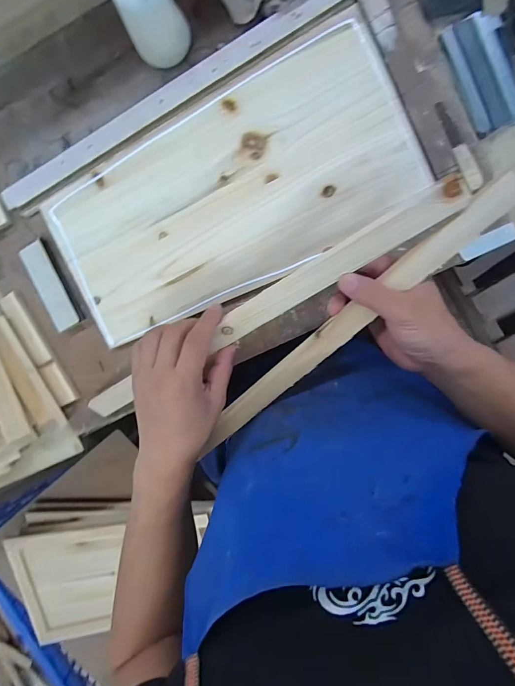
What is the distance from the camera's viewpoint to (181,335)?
33.2cm

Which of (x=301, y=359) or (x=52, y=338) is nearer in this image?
(x=301, y=359)

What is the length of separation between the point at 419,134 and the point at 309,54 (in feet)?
0.491

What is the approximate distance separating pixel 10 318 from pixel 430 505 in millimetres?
492

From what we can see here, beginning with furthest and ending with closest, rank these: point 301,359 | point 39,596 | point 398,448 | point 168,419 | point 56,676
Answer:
point 56,676 > point 39,596 > point 301,359 > point 168,419 > point 398,448

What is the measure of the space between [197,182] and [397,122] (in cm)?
23.2

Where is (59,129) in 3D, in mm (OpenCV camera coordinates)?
(-242, -262, 413)

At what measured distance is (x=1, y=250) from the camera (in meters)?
0.437

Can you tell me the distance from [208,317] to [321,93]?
0.284 metres

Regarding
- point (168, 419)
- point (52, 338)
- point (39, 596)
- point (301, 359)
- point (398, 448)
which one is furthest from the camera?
point (39, 596)

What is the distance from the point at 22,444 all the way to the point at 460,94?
0.685 metres

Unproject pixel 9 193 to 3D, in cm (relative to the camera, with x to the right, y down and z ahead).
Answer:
(-30.4, -18.3, 41.7)

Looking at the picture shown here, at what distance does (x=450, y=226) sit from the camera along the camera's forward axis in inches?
11.23

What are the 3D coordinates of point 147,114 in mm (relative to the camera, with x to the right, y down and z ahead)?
(-125, -260, 385)

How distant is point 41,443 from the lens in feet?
1.609

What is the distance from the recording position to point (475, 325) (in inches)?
40.50

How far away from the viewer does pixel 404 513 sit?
22.7 centimetres

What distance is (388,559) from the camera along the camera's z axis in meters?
0.211

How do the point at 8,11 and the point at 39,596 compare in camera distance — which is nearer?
the point at 8,11

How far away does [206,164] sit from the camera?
0.395 metres

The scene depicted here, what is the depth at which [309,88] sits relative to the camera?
1.240 ft

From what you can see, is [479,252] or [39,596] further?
[39,596]

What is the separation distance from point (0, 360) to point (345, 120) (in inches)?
20.04
